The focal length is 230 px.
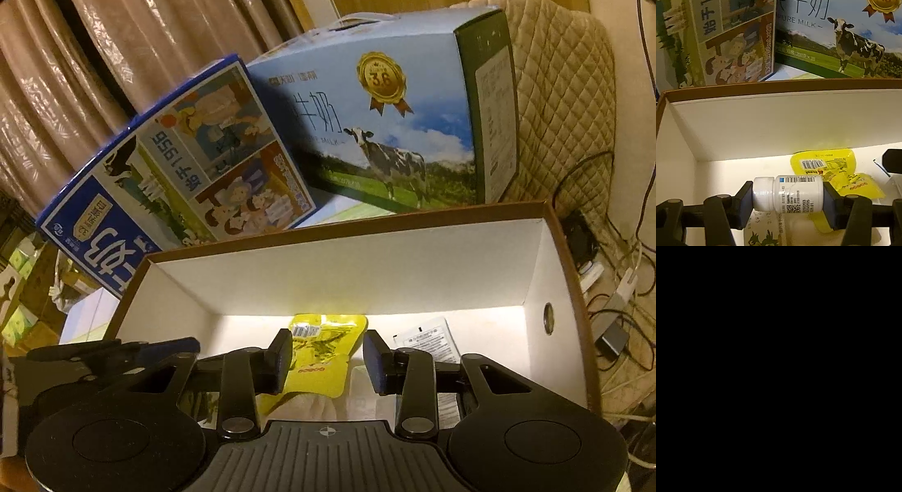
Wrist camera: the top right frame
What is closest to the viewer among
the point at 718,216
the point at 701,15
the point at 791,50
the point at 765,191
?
the point at 718,216

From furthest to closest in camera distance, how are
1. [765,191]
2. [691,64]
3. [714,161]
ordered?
[714,161] > [691,64] > [765,191]

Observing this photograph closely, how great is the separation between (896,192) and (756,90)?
20.1 cm

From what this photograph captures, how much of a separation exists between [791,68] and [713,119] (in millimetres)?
217

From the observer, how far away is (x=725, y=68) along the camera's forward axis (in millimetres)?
275

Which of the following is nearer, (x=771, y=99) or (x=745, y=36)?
(x=771, y=99)

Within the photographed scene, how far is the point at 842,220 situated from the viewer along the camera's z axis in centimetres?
9.8

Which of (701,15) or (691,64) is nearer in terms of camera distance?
(701,15)

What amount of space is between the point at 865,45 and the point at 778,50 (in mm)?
147

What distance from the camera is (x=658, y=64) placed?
0.636 feet

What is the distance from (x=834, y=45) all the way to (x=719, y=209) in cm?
29.6

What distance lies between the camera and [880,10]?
24.6 centimetres

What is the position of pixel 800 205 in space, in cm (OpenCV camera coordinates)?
(1.3, 5.2, 13.4)

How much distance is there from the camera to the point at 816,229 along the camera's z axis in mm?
203

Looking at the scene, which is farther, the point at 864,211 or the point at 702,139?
the point at 702,139

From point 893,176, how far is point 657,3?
12.40 inches

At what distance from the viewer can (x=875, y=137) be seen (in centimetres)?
26.6

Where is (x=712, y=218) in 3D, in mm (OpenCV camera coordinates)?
(-26, 37, 80)

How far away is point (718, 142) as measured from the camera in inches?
9.30

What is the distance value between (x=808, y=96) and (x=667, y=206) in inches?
5.77

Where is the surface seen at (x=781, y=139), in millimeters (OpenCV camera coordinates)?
(3, 18, 246)

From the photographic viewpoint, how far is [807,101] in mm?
202

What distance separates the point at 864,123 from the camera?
0.239 metres
